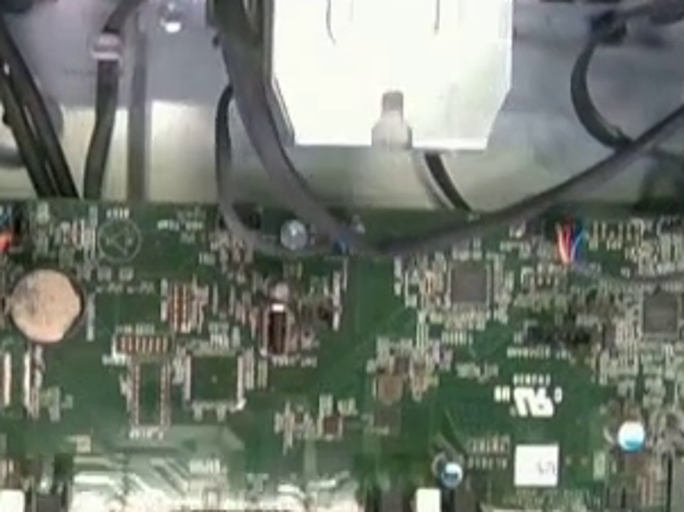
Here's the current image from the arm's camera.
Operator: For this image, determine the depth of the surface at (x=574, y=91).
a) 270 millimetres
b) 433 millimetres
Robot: a
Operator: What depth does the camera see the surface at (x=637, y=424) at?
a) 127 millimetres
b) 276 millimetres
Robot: b
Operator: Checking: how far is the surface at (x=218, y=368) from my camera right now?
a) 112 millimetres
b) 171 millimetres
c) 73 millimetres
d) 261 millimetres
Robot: d
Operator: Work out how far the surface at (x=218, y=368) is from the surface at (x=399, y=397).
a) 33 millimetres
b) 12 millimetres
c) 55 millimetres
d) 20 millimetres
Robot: c
